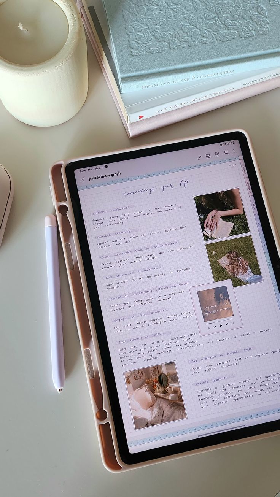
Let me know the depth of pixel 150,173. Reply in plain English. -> Approximately 44.4 centimeters.
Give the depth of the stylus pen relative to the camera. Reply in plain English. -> 43.7 centimeters.
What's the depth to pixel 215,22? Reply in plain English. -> 43.0 centimeters.
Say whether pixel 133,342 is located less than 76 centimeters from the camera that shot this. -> Yes
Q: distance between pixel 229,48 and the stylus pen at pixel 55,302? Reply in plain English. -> I'd say 24.5 centimeters.
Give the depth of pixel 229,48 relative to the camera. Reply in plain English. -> I'd say 42.7 centimeters.
